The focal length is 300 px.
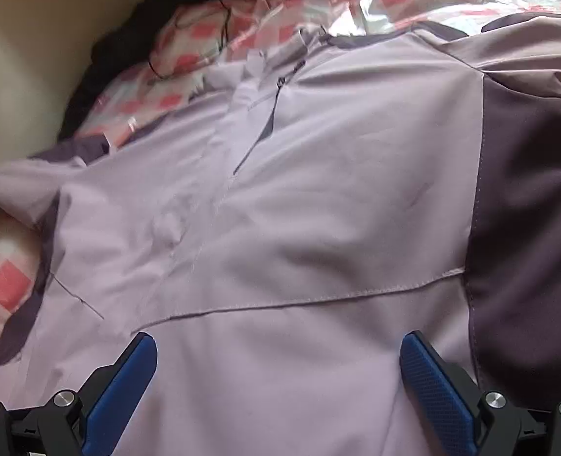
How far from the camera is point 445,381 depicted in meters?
0.073

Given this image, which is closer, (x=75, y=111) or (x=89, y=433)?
(x=89, y=433)

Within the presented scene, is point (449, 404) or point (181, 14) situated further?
point (181, 14)

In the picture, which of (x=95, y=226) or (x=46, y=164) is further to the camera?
(x=46, y=164)

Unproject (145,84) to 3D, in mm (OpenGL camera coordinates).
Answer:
(-312, 341, -602)

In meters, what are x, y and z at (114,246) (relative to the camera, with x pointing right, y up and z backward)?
(-0.163, -0.015, -0.265)

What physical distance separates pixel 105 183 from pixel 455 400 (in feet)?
1.388

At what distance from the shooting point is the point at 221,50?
1.920 feet

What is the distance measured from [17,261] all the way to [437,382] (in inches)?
18.84

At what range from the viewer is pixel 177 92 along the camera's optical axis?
56.5 centimetres

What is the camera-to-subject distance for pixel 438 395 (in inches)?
2.90

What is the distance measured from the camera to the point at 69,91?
2.302ft

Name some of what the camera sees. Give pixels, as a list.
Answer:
- bed [9, 285]
- lilac jacket [278, 236]

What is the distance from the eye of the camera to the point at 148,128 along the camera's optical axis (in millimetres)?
430

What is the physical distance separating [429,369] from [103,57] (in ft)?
2.824

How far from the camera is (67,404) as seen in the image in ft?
0.184

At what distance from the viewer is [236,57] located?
490 mm

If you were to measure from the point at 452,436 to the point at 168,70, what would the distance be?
73.8 centimetres
